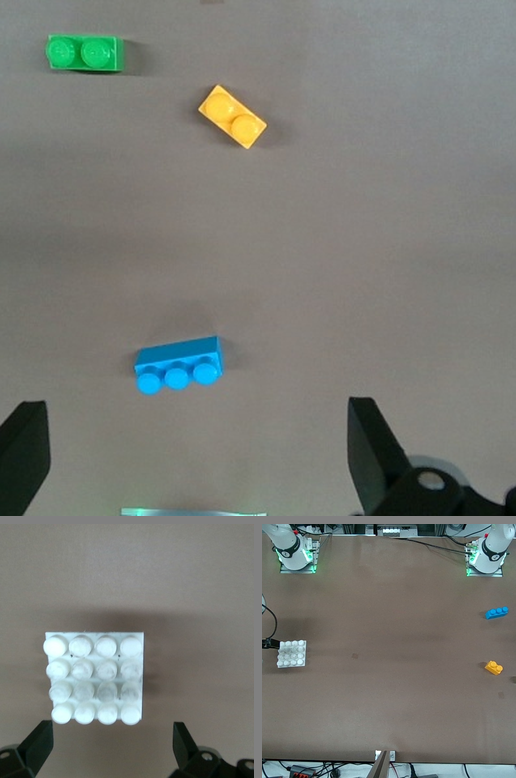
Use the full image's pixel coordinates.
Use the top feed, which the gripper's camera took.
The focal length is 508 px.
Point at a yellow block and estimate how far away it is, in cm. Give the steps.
Position in the image: (231, 118)
Edge pixels: (206, 95), (258, 138)
Apparent size = √((258 − 206)² + (138 − 95)²) = 67 px
Actual size ≈ 6.4 cm
Depth = focal length × actual size / apparent size = 508 × 6.4 / 67 = 48.5 cm
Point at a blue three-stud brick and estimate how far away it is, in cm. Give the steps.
Position in the image: (179, 365)
Edge pixels: (136, 373), (222, 358)
Apparent size = √((222 − 136)² + (373 − 358)²) = 87 px
Actual size ≈ 9.6 cm
Depth = focal length × actual size / apparent size = 508 × 9.6 / 87 = 56.1 cm
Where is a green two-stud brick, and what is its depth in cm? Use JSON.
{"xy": [86, 52], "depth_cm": 46.3}
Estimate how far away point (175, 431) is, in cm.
63.0
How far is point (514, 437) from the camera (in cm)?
64.0
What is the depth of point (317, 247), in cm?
56.7
